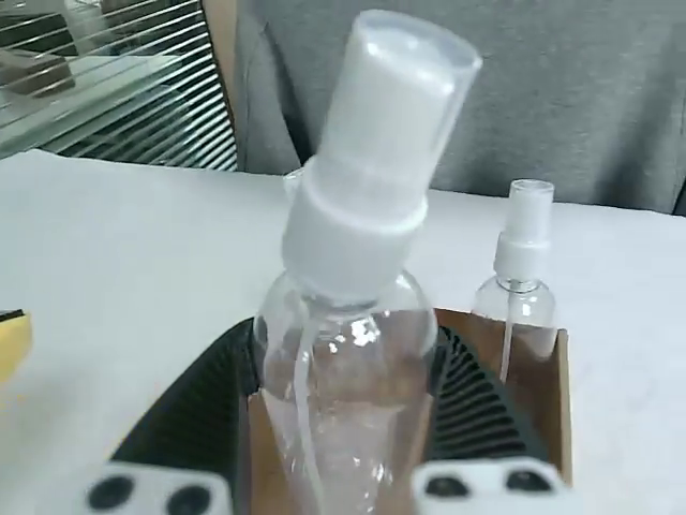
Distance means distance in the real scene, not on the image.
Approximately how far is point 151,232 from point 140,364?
179 millimetres

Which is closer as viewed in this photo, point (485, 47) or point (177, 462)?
point (177, 462)

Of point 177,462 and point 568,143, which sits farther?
point 568,143

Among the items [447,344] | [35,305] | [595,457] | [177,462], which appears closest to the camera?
[177,462]

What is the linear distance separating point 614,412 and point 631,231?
203 mm

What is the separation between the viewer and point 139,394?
32.8cm

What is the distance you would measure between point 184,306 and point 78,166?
352mm

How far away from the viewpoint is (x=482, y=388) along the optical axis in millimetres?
100

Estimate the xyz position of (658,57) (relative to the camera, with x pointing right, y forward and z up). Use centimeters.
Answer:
(24.3, 38.4, 16.0)

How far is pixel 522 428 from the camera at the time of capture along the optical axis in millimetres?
88

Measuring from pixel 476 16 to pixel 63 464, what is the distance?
44.2 cm

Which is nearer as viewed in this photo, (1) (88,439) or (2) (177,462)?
(2) (177,462)

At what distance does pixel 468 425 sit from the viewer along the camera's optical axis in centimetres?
9.1

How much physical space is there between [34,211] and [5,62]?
37.2 cm

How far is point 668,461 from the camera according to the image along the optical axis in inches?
10.43

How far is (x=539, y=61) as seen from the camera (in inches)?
15.98

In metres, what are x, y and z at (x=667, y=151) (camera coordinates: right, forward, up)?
(0.279, 0.431, 0.094)

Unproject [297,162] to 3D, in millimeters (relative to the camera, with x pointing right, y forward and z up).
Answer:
(-66, 570, 113)

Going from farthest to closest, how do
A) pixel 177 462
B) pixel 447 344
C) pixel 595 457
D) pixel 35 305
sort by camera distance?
pixel 35 305 → pixel 595 457 → pixel 447 344 → pixel 177 462

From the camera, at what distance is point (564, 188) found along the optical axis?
0.47m

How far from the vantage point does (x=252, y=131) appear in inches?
21.81

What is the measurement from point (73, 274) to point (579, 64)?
475mm

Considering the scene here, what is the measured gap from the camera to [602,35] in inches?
14.95
